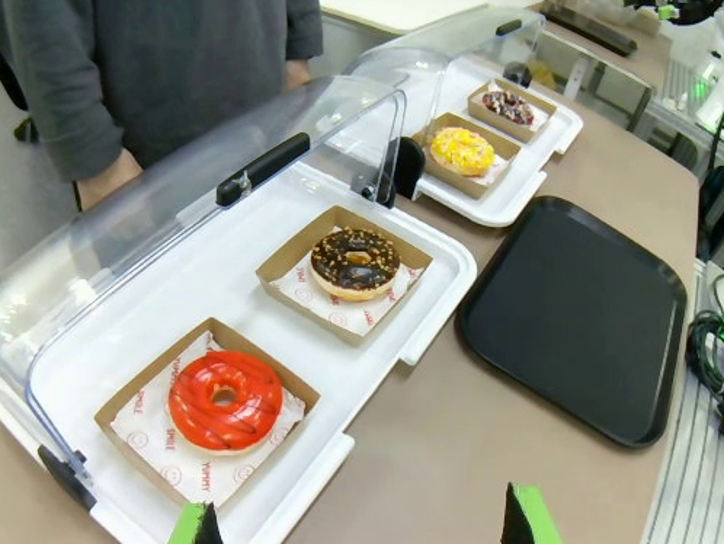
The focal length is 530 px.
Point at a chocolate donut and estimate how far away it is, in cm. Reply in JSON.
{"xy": [354, 261], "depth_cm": 54.6}
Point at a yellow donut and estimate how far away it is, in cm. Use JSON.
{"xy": [457, 147], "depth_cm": 68.7}
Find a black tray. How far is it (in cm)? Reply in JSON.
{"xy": [573, 310], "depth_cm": 59.0}
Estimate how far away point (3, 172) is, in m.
1.844
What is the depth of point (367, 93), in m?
0.448
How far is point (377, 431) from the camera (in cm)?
46.8
